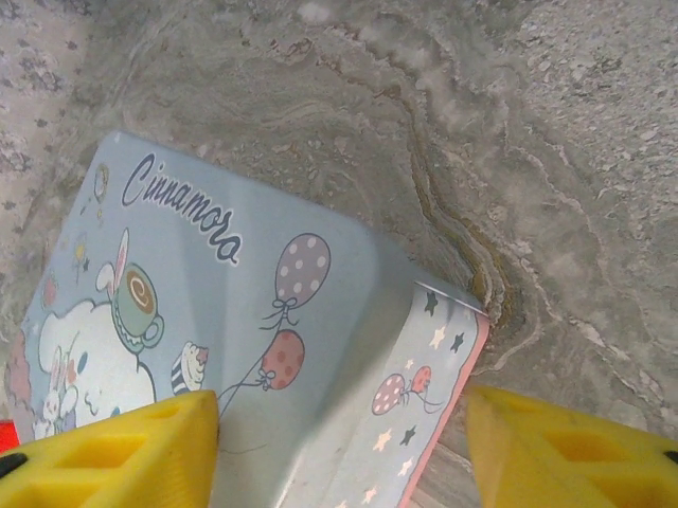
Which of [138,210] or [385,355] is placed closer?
[385,355]

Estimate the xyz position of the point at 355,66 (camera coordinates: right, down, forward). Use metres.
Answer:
(0.008, -0.097, 0.212)

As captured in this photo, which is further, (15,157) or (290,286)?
(15,157)

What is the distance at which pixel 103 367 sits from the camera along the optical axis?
5.14 inches

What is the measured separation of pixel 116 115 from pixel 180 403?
412 mm

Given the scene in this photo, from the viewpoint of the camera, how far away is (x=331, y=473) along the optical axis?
83mm

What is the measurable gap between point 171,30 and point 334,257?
39.4cm

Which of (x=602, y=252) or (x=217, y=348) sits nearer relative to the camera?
(x=217, y=348)

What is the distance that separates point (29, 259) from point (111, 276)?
0.41 metres

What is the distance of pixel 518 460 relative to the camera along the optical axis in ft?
0.23

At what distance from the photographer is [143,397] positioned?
0.11 m

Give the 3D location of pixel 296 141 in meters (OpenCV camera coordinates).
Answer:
(-0.024, -0.062, 0.225)

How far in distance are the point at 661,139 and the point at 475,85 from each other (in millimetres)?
69

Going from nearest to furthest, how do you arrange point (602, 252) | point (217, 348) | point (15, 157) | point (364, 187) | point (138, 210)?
point (217, 348)
point (602, 252)
point (138, 210)
point (364, 187)
point (15, 157)

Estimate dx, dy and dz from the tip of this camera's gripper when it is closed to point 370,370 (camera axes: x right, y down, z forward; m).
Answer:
(0.005, -0.013, -0.015)

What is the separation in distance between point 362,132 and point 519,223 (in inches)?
3.50

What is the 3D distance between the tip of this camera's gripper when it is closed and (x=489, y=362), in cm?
6.3

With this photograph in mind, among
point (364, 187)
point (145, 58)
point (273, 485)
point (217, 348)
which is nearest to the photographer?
point (273, 485)

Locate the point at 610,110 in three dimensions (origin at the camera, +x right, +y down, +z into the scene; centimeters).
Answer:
(8.7, -4.6, 13.2)

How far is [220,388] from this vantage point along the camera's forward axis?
95 millimetres

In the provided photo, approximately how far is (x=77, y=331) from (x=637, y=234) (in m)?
0.19

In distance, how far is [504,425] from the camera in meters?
0.07

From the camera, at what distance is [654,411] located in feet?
0.35

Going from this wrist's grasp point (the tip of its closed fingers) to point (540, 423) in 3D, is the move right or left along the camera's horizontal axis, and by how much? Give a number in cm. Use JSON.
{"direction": "right", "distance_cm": 3.4}

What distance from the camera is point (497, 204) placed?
0.15 metres

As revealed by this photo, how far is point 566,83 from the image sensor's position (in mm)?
143

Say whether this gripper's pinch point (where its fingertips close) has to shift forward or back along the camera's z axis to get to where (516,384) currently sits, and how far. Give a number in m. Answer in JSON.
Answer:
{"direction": "forward", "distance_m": 0.034}
